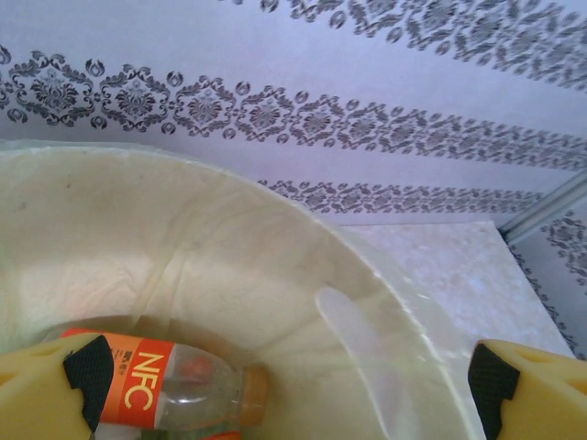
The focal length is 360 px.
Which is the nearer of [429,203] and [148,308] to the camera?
[148,308]

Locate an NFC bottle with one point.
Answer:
[166,395]

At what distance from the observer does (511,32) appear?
346mm

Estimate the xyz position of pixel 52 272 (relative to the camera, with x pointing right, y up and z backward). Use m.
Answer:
(-0.135, -0.029, -0.205)

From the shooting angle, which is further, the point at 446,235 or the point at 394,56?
the point at 446,235

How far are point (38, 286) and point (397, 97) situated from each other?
360 mm

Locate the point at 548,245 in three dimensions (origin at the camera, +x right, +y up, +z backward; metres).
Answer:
(0.531, -0.045, -0.727)

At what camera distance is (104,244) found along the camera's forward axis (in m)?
0.204

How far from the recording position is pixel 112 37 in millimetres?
260

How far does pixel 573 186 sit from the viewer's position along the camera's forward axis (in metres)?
0.664

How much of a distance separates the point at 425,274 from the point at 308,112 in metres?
0.369

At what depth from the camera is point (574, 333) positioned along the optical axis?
68.5cm

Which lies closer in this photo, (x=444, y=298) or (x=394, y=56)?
(x=394, y=56)

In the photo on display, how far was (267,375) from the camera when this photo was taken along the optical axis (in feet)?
0.885

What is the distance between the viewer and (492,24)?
0.332 meters

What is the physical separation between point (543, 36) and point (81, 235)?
0.450 m

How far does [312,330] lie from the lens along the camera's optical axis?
0.213 meters

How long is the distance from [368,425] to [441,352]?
67mm
